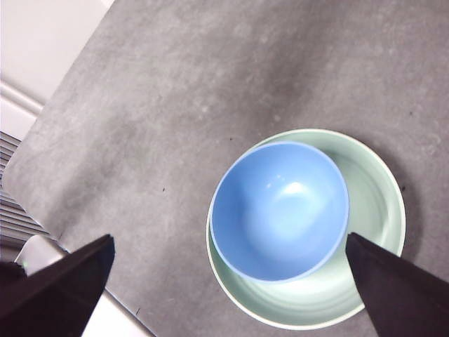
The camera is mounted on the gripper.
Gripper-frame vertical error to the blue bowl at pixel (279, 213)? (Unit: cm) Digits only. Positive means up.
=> -10.0
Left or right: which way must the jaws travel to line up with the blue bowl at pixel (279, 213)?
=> right
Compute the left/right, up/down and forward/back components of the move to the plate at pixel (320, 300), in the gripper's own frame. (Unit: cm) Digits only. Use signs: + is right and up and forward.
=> 8.3, -15.1, 12.7
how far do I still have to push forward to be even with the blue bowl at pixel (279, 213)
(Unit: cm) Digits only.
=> 20.0
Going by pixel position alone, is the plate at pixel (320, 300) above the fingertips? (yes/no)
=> No
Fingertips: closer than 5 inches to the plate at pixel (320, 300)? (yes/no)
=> No
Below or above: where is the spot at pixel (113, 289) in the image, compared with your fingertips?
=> Below
